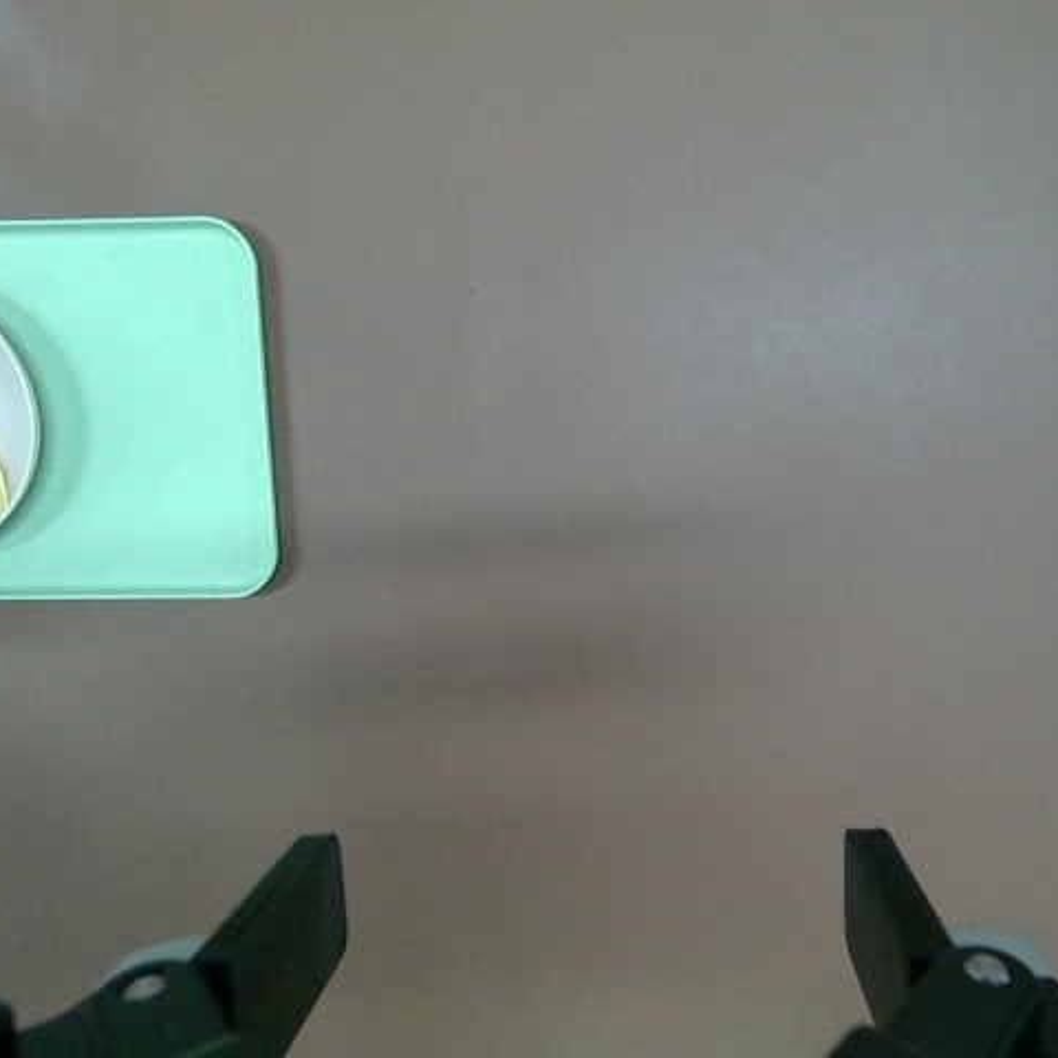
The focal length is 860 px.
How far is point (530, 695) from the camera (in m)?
0.621
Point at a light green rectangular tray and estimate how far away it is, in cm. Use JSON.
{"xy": [128, 318], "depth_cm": 59.5}
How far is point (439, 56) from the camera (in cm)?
56.4
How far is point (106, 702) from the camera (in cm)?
63.6
